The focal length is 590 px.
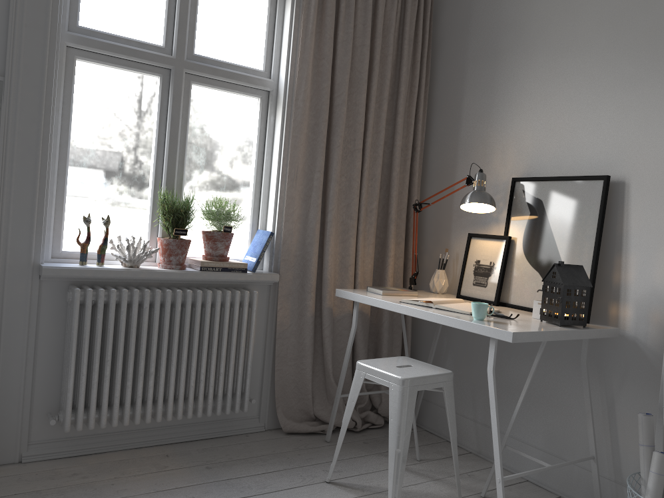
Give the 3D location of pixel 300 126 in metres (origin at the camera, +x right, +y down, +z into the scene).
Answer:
(-0.16, -0.61, 2.94)

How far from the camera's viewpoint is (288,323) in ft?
9.94

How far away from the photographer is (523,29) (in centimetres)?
288

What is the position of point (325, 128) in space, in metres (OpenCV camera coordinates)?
(-0.03, -0.61, 2.99)

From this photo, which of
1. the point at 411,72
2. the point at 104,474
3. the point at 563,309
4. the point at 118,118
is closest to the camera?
the point at 563,309

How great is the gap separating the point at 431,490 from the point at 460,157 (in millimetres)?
1687

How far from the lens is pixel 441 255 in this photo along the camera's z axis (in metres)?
3.17

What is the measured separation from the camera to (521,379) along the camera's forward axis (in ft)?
9.15

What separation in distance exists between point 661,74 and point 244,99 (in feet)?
6.15

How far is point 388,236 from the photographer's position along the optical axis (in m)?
3.22

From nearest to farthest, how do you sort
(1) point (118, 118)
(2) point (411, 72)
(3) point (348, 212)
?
(1) point (118, 118)
(3) point (348, 212)
(2) point (411, 72)

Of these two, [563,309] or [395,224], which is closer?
[563,309]

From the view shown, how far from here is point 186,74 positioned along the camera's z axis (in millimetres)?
2812

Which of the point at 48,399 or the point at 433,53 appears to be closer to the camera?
the point at 48,399

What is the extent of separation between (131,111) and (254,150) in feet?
2.09

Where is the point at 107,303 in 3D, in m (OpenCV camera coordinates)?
(-0.96, 0.23, 2.52)

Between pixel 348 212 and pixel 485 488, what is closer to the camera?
pixel 485 488

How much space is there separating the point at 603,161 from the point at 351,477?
1733mm

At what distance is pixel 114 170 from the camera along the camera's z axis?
8.83 feet

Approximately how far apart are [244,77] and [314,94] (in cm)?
36

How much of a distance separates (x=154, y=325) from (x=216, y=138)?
3.20 feet

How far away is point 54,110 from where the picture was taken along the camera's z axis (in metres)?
2.43

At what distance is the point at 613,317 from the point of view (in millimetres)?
2428
